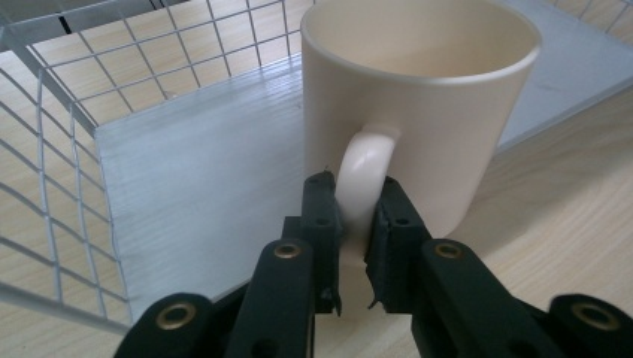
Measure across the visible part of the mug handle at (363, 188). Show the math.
True size ≈ 1.2 cm
Opposite edges: (337, 181), (379, 193)
Size in pixels = √((379 - 337)² + (193 - 181)²) = 44 px
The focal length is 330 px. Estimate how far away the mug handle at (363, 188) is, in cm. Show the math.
Distance from the camera = focal length · true size / size in pixels = 330 · 1.2 / 44 = 9.0 cm
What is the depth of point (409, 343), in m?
0.16
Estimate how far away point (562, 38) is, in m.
0.27
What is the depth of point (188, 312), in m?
0.06
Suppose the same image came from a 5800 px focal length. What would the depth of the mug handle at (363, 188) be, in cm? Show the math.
Distance from the camera = focal length · true size / size in pixels = 5800 · 1.2 / 44 = 158.2 cm
